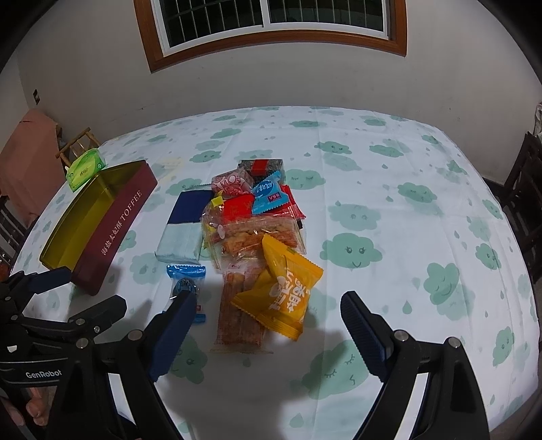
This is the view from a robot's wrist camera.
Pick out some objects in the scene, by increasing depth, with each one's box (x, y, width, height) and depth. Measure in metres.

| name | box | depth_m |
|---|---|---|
| yellow snack packet | [231, 234, 92, 106] | 0.150 |
| clear plastic snack package | [211, 259, 59, 94] | 0.156 |
| clear plastic snack package | [202, 212, 104, 59] | 0.199 |
| clear plastic snack package | [164, 265, 42, 59] | 0.199 |
| blue snack packet | [252, 171, 37, 43] | 0.225 |
| clear plastic snack package | [211, 168, 43, 31] | 0.244 |
| red snack packet | [222, 185, 84, 38] | 0.247 |

